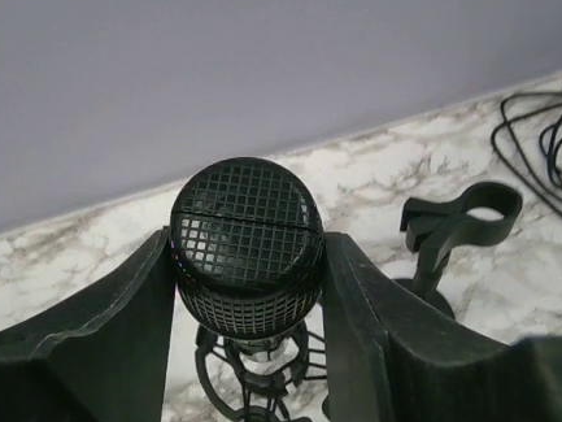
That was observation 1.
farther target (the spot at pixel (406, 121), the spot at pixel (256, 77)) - the spot at pixel (406, 121)
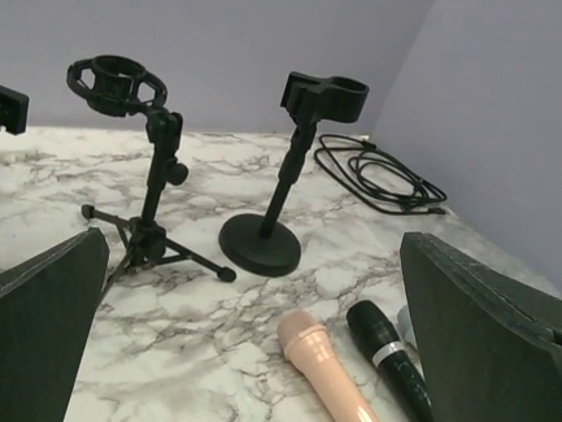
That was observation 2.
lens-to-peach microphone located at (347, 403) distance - 47.2 centimetres
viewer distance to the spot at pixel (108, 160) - 71.7 centimetres
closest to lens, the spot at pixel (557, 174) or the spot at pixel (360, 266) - the spot at pixel (360, 266)
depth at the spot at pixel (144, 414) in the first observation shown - 10.5 centimetres
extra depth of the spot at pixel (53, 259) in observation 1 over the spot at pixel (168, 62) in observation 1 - 9.9 centimetres
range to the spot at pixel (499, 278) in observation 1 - 64.0 centimetres
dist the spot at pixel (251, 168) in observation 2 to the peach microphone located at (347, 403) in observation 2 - 45.1 centimetres
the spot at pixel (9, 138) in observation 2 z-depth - 67.6 centimetres
